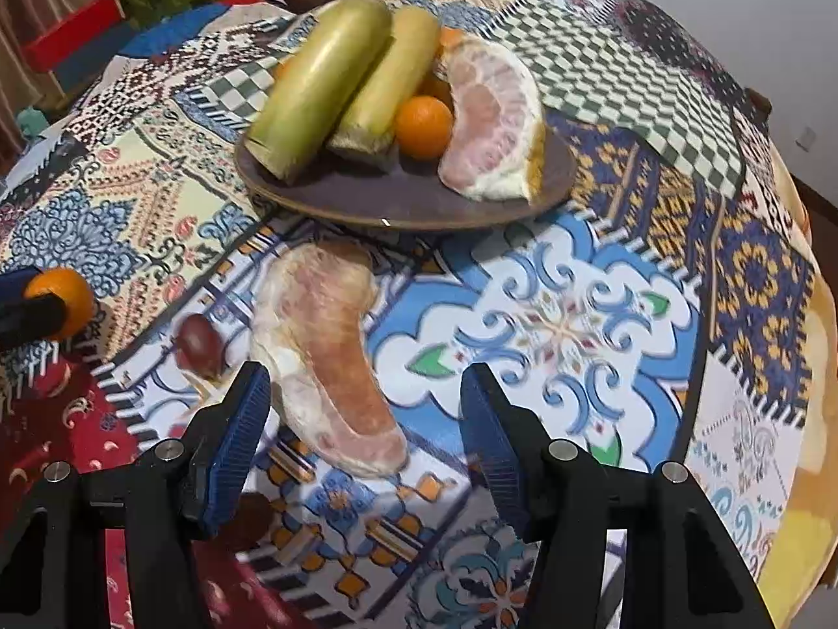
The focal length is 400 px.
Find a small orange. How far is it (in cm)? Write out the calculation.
Position in the image: (423, 120)
Endpoints: (395, 127), (452, 127)
Size in the image = 452 − 395 = 57 px
Physical size ≈ 2.9 cm
Distance from the camera = focal length × physical size ÷ size in the image = 400 × 2.9 ÷ 57 = 20.4 cm
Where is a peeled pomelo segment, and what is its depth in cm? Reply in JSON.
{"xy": [495, 153], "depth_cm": 18.6}
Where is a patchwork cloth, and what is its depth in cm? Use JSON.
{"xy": [640, 314], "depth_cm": 14.4}
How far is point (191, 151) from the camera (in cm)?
24.1
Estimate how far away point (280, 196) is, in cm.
16.6
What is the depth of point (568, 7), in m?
0.338
